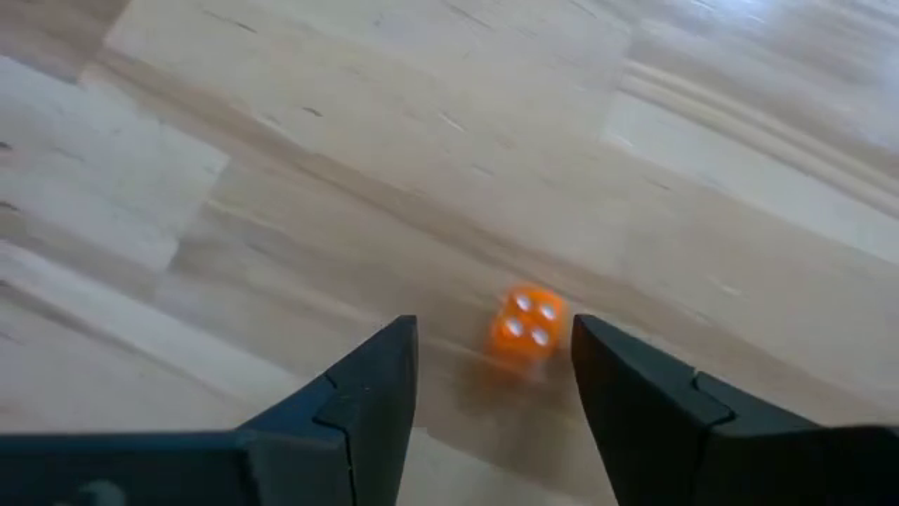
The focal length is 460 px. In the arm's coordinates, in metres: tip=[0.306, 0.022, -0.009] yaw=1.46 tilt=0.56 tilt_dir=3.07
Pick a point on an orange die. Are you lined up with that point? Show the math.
Orange die: pixel (527, 326)
Where the gripper would land: (502, 330)
Error right in the image ≈ 0.006 m
Error up in the image ≈ 0.001 m
Image right, in the arm's axes = (cos(yaw), sin(yaw)) = (cos(1.46), sin(1.46)) = (0.111, 0.994)
Image up, in the arm's axes = (-sin(yaw), cos(yaw)) = (-0.994, 0.111)
Move = error right × image right + error up × image up = 0.006 × (0.111, 0.994) + 0.001 × (-0.994, 0.111) = (0.000, 0.006) m
Goal = tip + move = (0.306, 0.022) + (0.000, 0.006) = (0.306, 0.028) m
Length of the move = √(0.000² + 0.006²) = 0.006 m
Lined up (within 0.02 m)? 0.006 < 0.02, so yes
